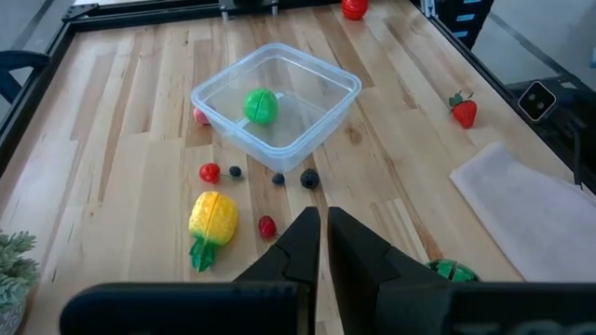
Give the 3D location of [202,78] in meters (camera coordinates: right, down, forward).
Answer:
(-0.168, -0.158, 0.518)

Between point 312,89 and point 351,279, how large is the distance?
44.8 centimetres

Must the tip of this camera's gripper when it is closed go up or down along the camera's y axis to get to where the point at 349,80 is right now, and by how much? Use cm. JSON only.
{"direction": "up", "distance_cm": 12.6}

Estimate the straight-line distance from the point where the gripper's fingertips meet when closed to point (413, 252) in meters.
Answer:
0.249

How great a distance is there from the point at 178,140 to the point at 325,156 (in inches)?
8.28

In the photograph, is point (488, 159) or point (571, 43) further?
point (571, 43)

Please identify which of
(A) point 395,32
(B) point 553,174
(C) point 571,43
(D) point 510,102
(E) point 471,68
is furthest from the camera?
(C) point 571,43

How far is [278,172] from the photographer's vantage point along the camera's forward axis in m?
0.388

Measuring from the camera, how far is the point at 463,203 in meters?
0.358

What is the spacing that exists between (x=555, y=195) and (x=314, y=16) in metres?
0.544

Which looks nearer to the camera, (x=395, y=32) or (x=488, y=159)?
(x=488, y=159)

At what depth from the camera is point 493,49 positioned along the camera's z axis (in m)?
2.070

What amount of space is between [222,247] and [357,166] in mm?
194

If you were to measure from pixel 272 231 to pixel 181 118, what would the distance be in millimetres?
243

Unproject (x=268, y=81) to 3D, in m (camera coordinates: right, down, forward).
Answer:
(-0.053, -0.151, 0.510)

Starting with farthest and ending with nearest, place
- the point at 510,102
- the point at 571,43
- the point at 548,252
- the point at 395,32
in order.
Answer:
1. the point at 571,43
2. the point at 395,32
3. the point at 510,102
4. the point at 548,252

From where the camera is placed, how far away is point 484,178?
37.2 cm

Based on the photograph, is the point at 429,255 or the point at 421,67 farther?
the point at 421,67

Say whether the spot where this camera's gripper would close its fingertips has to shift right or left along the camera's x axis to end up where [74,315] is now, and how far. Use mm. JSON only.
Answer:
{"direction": "left", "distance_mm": 37}

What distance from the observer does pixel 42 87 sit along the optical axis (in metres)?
0.505

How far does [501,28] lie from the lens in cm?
224.9

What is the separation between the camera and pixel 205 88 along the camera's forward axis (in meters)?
0.377

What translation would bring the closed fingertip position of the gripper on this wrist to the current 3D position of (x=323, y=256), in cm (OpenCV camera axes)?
(1.5, 7.3, 21.2)

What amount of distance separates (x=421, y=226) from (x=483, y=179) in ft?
0.360

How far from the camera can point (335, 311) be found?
11.35 inches

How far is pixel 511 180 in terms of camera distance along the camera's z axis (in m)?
0.366

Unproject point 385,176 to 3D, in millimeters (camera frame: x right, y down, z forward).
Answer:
(108, 8, 384)
